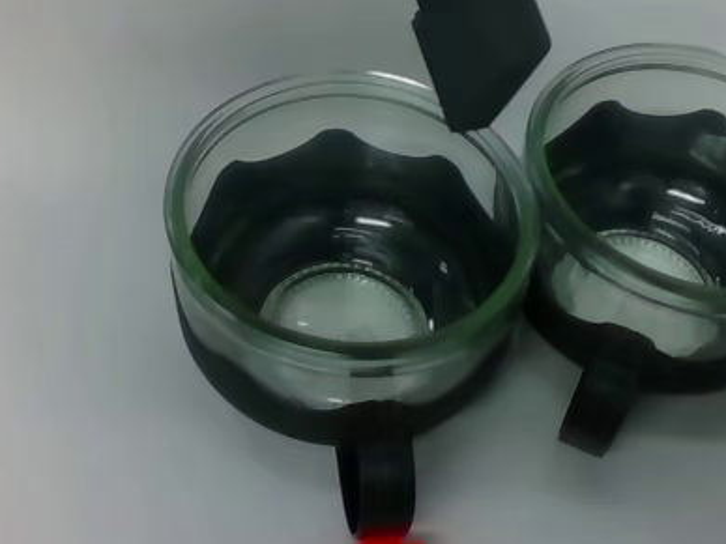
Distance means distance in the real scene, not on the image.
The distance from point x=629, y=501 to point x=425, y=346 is 70 mm.
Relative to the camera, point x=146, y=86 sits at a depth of 312 mm.
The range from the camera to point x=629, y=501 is 246 mm.
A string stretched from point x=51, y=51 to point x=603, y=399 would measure 183 mm.
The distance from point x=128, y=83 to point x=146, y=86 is 5 mm.
